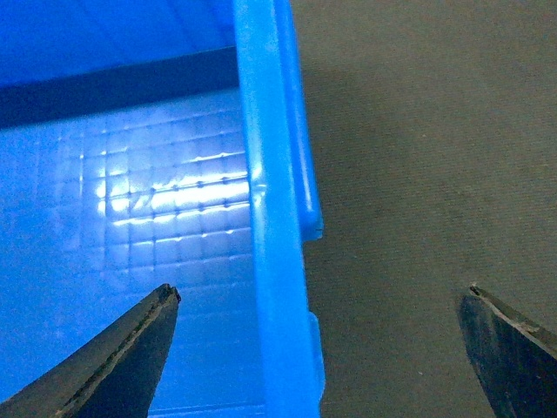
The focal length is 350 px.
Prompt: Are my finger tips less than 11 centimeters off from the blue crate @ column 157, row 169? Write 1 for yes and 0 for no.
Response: 0

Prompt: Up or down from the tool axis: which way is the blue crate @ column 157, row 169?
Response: down

